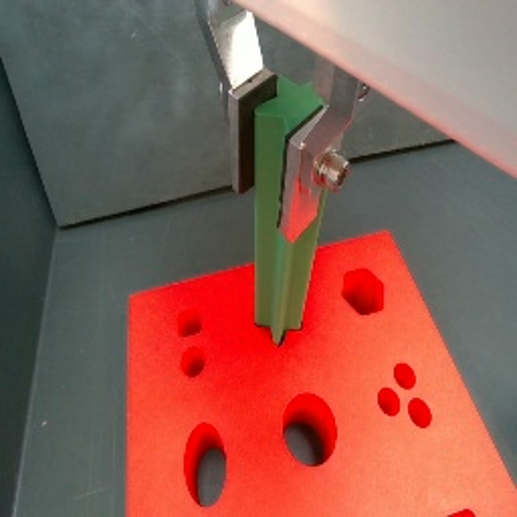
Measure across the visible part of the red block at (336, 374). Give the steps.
Real span ≈ 23.1 cm
Edges: (130, 374), (457, 374)
Span in the image = 457 - 130 = 327 px
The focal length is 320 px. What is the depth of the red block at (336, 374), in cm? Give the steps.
Distance from the camera = focal length * real span / span in the image = 320 * 23.1 / 327 = 22.6 cm
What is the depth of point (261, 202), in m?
0.153
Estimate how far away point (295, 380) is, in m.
0.221
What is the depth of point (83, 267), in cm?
33.2
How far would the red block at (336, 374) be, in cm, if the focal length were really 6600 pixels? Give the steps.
Distance from the camera = focal length * real span / span in the image = 6600 * 23.1 / 327 = 466.2 cm
